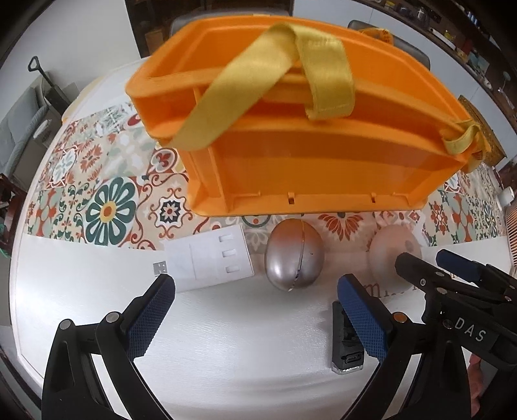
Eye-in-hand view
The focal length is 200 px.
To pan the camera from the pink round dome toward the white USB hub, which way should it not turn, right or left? Right
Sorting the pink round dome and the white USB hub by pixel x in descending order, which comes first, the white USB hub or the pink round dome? The pink round dome
